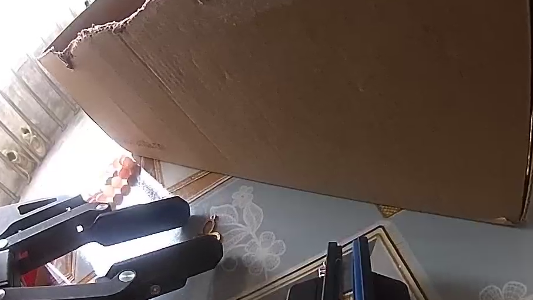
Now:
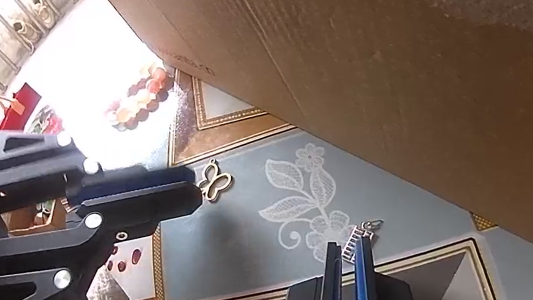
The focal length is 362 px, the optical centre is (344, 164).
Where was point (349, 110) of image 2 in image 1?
[244, 137]
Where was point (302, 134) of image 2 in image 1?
[236, 180]
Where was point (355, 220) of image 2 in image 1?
[279, 235]
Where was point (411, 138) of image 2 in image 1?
[288, 142]
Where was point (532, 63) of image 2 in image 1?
[290, 29]
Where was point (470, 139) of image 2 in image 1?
[313, 119]
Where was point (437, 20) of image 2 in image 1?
[233, 31]
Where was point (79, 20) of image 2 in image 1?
[69, 147]
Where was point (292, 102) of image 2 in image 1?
[215, 149]
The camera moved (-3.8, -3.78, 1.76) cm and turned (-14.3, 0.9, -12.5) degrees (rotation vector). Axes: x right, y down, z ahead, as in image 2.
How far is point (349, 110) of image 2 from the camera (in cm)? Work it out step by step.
In image 1: (244, 137)
Lens distortion: small
With the camera's turn undone = (244, 137) rotated by (14.3, -0.9, 12.5) degrees = (251, 19)
Shift in x = 251 - 349 = -98 px
Pixels from centre = 251 - 344 = -93 px
Depth = (focal length * move right - pixels from centre * move ahead) / shift = (362 * (-3.8) - (-93) * 1.76) / (-98) = (-1375.6 - (-163.68)) / (-98) = -1211.92 / (-98) = 12.4 cm
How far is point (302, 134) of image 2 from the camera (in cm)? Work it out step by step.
In image 1: (236, 180)
Lens distortion: small
With the camera's turn undone = (236, 180) rotated by (14.3, -0.9, 12.5) degrees = (236, 64)
Shift in y = 64 - 134 = -70 px
Pixels from centre = 64 - 164 = -100 px
Depth = (focal length * move down - pixels from centre * move ahead) / shift = (362 * (-3.78) - (-100) * 1.76) / (-70) = (-1368.36 - (-176)) / (-70) = -1192.36 / (-70) = 17.0 cm
